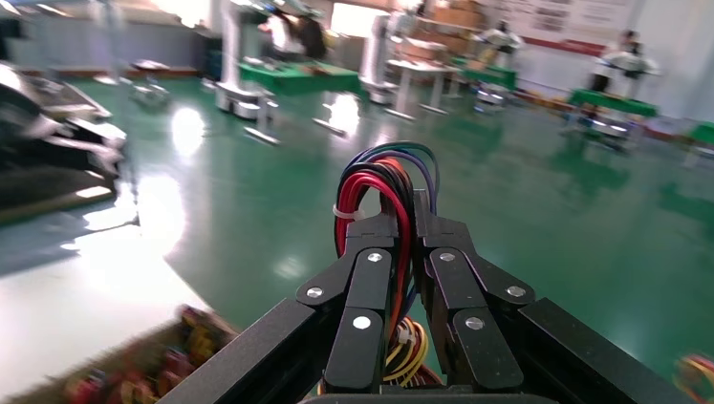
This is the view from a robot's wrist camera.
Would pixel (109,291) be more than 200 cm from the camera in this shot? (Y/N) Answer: N
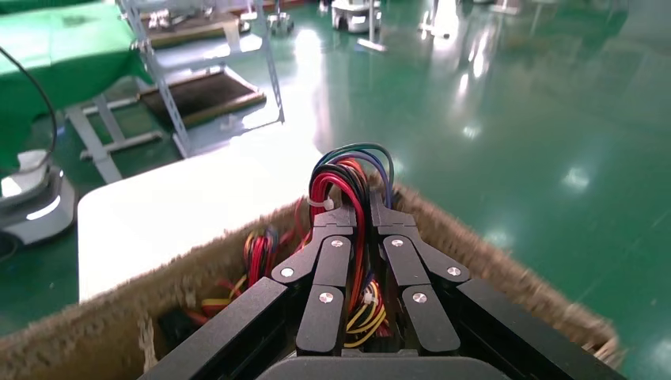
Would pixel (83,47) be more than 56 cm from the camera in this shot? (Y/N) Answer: Y
